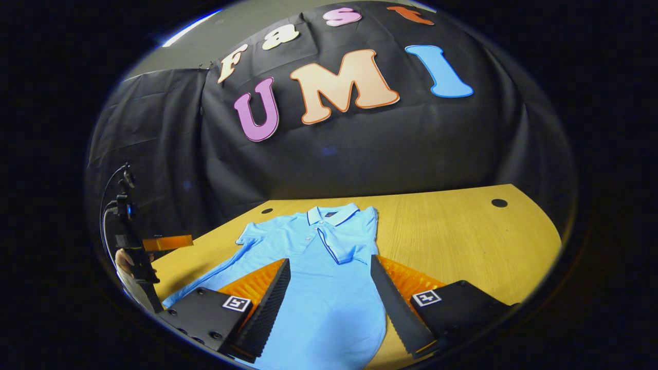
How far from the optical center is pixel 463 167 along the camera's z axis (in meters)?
0.41

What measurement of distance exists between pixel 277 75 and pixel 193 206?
0.90 meters

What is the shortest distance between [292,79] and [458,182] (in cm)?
77.8

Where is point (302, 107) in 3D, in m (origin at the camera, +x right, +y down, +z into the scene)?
(-0.105, -0.361, 0.555)

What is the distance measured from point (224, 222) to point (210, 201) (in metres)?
0.19

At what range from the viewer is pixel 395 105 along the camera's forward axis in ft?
1.43

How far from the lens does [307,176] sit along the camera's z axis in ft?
2.20

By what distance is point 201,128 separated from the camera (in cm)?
78.1

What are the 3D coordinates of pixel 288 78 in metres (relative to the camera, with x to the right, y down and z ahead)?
(-0.175, -0.530, 0.522)

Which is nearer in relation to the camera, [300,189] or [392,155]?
[392,155]

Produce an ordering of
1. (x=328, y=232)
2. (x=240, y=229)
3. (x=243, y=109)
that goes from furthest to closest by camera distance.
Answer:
(x=243, y=109), (x=240, y=229), (x=328, y=232)

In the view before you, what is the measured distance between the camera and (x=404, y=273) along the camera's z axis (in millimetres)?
101

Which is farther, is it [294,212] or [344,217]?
[294,212]

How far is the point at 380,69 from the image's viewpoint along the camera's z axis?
0.39 metres

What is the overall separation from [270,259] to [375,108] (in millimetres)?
580

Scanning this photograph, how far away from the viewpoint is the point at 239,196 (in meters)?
0.85

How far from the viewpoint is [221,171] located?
830 mm

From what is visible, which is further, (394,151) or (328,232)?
(394,151)

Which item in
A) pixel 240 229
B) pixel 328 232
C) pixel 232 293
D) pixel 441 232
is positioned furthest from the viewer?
pixel 240 229

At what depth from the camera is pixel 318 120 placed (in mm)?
556

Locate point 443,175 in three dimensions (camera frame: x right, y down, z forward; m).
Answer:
(0.388, -0.055, 0.463)

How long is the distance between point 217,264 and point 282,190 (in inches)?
19.50

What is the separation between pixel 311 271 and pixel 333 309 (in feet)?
0.36
